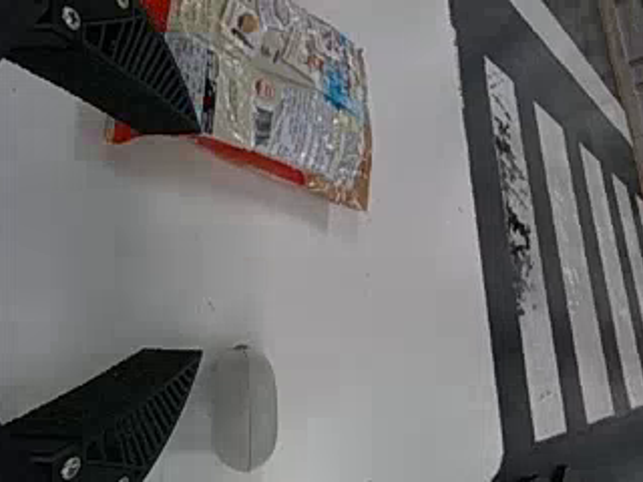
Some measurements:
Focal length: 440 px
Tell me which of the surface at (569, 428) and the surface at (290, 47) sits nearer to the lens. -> the surface at (290, 47)
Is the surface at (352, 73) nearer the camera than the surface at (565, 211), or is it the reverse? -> the surface at (352, 73)
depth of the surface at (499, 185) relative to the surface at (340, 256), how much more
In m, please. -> 2.00 m
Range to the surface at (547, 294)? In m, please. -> 2.52 m
